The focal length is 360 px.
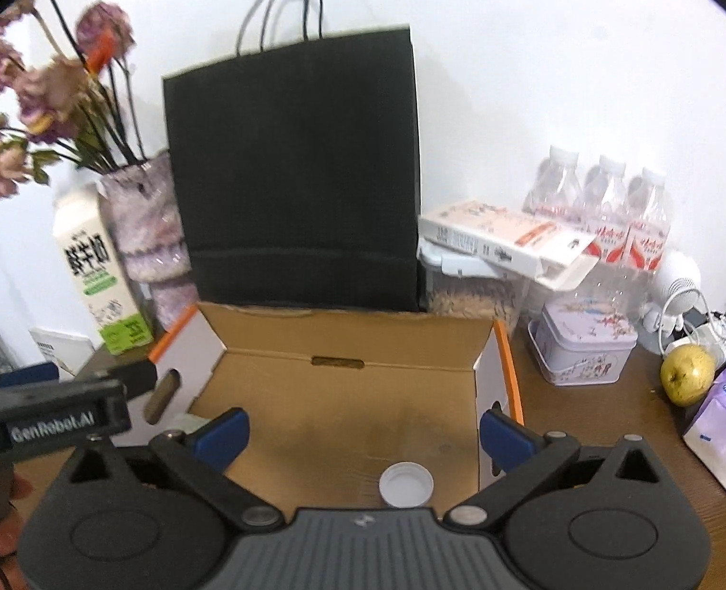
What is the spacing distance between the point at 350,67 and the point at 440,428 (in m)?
0.317

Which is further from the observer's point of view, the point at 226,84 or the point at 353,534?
the point at 226,84

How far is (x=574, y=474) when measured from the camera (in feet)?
0.230

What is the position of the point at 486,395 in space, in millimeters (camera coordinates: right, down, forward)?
(112, 89, 299)

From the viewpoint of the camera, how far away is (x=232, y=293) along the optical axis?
0.382 m

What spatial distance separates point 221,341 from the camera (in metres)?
0.398

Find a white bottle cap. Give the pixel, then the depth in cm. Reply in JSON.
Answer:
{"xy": [406, 484], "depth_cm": 23.9}

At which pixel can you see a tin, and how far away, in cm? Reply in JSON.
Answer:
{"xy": [584, 346], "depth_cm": 29.8}

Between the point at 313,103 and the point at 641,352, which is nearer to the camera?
the point at 313,103

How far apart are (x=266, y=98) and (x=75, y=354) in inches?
37.18

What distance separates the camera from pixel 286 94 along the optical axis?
26.4 cm

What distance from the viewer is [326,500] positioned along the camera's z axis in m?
0.250

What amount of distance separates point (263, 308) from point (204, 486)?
1.028ft

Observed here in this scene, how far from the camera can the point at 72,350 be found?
751 mm

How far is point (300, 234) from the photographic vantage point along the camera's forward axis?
332mm

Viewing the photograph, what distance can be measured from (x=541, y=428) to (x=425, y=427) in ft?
0.371

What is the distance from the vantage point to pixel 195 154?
30.6 centimetres

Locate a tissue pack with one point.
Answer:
(722, 427)

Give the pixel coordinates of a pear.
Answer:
[687, 373]

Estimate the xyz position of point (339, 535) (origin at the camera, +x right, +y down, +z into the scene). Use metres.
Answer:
(-0.004, 0.039, 0.048)

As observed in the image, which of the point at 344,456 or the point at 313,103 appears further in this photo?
the point at 344,456
